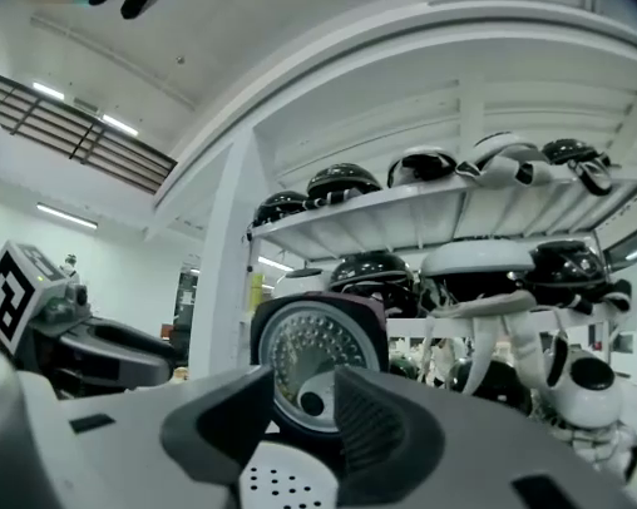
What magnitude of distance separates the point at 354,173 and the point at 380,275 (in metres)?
0.403

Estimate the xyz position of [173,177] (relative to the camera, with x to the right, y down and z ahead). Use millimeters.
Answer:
(-1792, -1009, 1938)

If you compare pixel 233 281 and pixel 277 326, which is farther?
pixel 233 281

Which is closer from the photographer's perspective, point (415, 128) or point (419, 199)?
point (419, 199)

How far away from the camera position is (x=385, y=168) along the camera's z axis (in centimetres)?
181.3

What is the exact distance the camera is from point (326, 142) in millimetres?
1579

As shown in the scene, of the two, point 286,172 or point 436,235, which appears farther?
point 286,172

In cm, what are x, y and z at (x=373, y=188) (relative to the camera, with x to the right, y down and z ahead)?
(21.6, -26.1, 72.6)

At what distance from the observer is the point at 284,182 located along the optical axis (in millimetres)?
2075

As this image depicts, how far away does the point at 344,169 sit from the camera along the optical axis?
71.2 cm

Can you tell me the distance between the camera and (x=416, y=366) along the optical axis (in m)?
0.669

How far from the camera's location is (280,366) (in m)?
0.317

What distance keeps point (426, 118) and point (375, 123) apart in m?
0.417

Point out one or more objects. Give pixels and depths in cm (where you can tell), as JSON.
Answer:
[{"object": "upright lid", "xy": [316, 355], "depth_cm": 29.2}, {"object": "perforated plate", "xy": [287, 504]}]

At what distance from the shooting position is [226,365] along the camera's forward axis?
0.737 m

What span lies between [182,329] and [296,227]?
12.545ft

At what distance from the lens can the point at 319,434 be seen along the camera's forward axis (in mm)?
245

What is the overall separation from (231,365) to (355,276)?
708 mm
